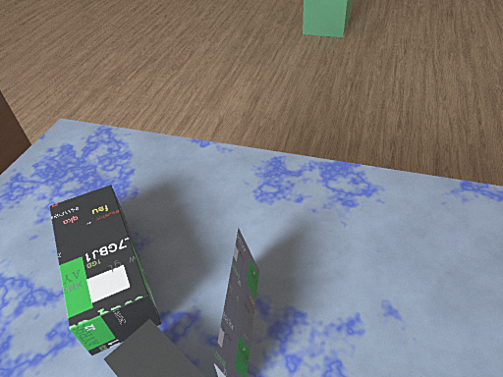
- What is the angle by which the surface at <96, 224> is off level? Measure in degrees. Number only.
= 0
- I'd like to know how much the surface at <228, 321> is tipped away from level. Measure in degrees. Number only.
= 77
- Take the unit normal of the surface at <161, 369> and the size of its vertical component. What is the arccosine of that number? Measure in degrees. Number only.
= 0
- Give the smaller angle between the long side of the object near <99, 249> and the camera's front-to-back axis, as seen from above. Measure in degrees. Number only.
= 23
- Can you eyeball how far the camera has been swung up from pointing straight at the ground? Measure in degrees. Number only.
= 45
